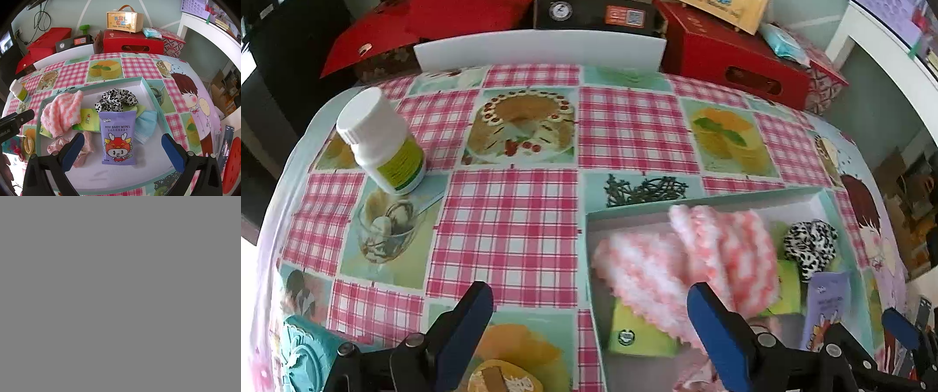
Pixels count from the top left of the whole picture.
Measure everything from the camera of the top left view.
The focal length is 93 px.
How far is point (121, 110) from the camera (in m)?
0.162
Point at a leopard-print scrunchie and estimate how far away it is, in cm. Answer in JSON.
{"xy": [116, 100], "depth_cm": 15.6}
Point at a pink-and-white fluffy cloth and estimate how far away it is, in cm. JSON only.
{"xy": [63, 112], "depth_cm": 14.5}
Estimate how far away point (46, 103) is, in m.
0.194
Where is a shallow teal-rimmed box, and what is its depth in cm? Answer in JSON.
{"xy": [148, 89], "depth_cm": 21.0}
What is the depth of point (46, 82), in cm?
25.8
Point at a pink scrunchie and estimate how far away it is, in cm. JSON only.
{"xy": [84, 149], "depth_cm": 14.1}
